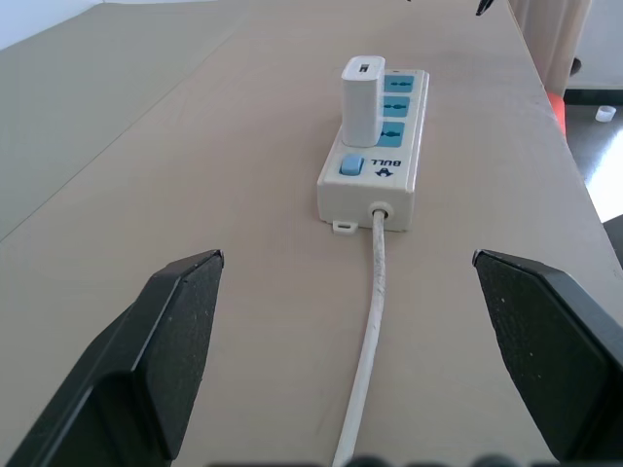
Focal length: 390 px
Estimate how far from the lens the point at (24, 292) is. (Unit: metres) I'd say 0.235 m.
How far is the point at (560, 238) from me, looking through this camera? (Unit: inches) Its depth is about 8.9 in.
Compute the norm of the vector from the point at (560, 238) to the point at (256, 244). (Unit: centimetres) 18.4 cm
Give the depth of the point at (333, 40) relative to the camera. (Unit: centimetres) The camera is 50.1 cm from the point at (333, 40).
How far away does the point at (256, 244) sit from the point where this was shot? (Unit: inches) Looks like 9.6 in.
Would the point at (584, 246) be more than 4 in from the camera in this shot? Yes
